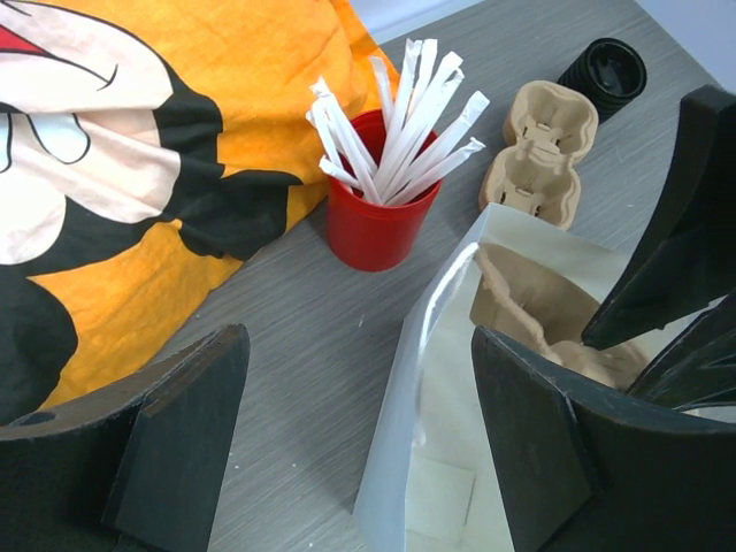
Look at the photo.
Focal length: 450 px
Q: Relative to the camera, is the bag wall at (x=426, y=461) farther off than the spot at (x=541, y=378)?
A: yes
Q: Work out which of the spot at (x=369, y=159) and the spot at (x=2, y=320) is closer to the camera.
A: the spot at (x=2, y=320)
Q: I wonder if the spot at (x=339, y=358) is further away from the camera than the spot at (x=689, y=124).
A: yes
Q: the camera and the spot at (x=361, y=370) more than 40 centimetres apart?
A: yes
